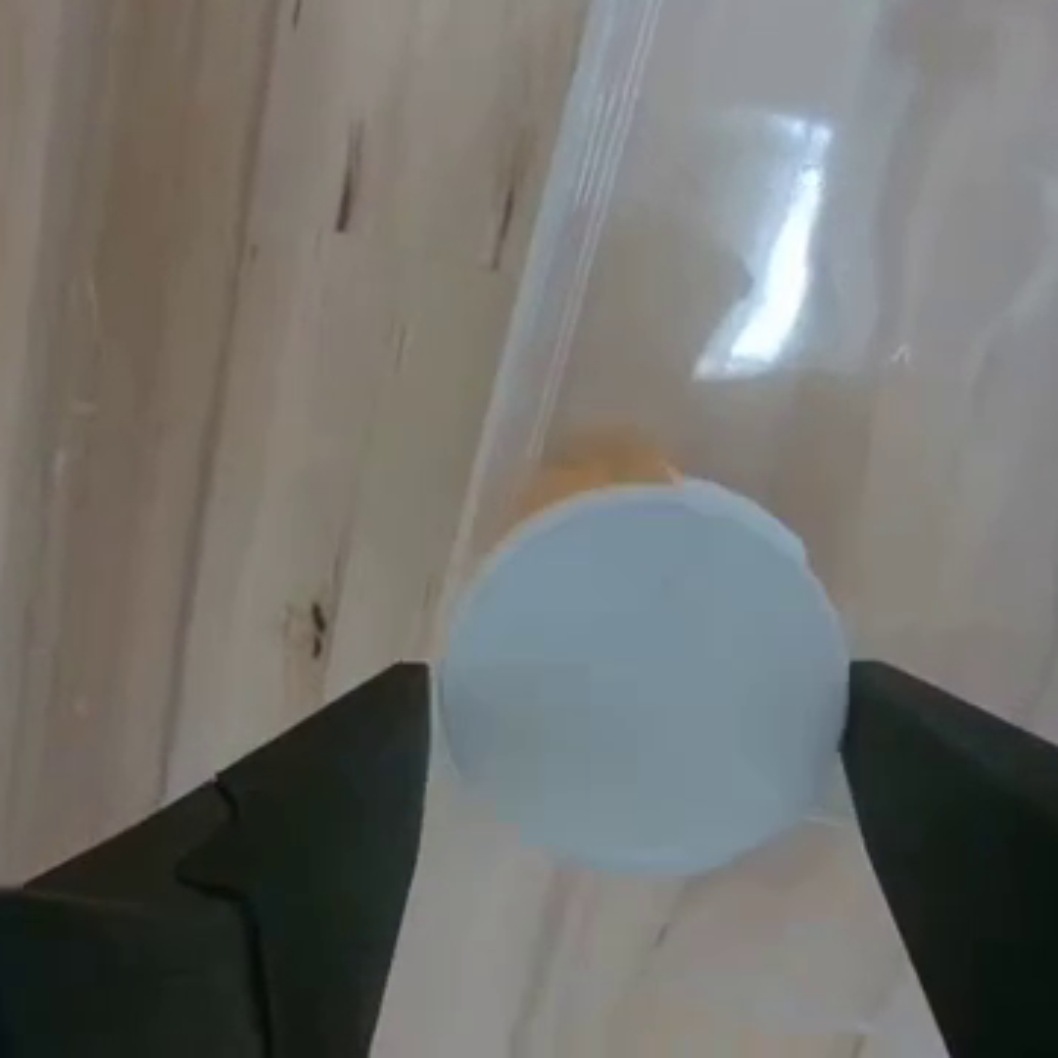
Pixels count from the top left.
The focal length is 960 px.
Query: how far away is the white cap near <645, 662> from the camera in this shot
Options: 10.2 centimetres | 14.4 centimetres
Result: 10.2 centimetres
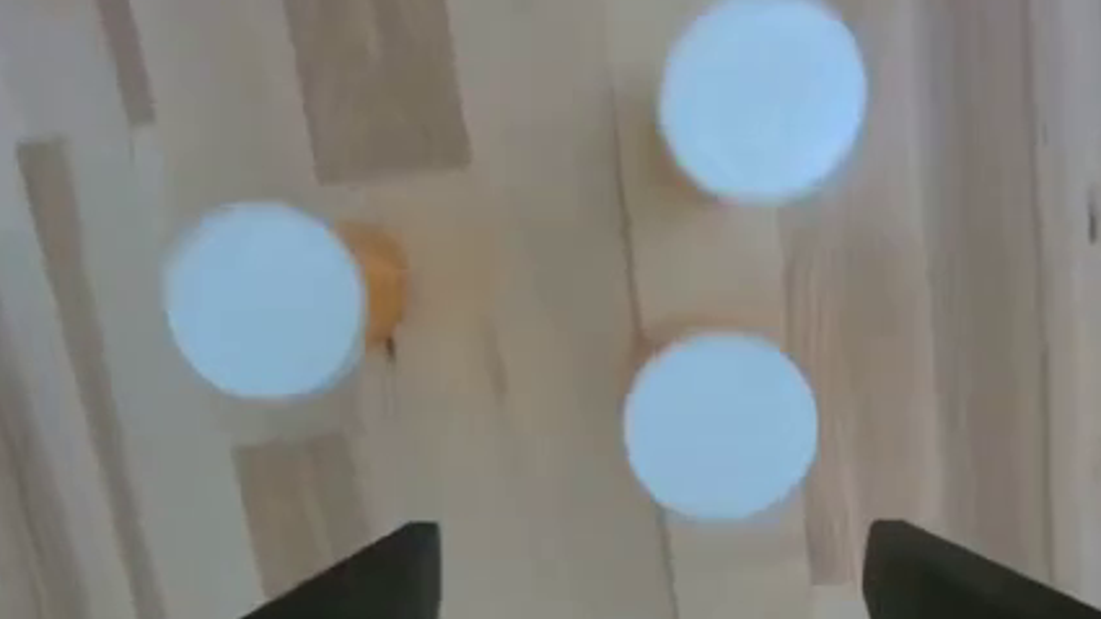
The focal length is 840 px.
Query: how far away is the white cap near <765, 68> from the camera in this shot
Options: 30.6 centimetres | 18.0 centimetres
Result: 18.0 centimetres
